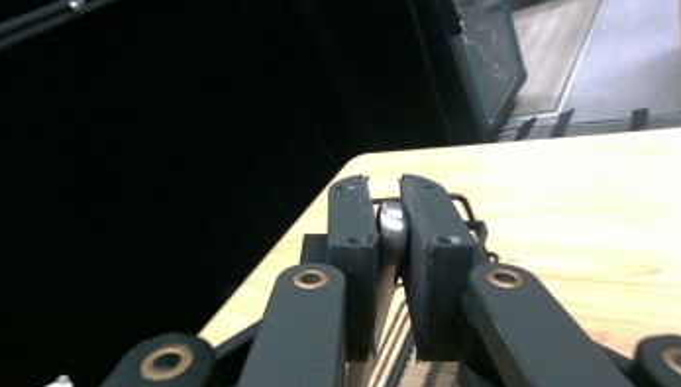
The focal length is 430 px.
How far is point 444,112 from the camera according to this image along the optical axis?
1462 mm

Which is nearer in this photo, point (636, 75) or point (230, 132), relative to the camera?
point (230, 132)

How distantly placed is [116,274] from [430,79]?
1060 mm

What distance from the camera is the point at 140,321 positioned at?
107.1cm

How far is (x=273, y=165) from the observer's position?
1378 millimetres

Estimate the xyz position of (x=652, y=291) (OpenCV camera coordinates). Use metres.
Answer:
(0.213, 0.067, 0.285)

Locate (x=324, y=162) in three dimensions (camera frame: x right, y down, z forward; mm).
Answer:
(-56, -114, 1547)

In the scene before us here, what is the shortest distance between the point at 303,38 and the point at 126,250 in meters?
0.86

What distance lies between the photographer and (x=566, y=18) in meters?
2.46

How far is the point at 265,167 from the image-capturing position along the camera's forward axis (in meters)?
1.36

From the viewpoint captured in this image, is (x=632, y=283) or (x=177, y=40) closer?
(x=632, y=283)

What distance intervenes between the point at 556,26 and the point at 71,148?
99.43 inches

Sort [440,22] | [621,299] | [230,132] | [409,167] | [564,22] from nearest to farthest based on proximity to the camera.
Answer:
[621,299] → [409,167] → [230,132] → [440,22] → [564,22]

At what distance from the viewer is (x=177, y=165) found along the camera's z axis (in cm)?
113.8

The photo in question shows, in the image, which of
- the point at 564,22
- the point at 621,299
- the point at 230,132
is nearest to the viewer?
the point at 621,299

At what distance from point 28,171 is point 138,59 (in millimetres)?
358

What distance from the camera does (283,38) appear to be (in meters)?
1.39

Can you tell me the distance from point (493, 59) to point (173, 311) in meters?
1.51

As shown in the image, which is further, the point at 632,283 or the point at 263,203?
the point at 263,203

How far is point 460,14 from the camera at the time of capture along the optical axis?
1520mm

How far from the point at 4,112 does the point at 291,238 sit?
2.379 feet

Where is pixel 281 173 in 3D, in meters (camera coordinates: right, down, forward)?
(-0.192, -0.065, 1.401)

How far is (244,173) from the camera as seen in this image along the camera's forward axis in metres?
1.29
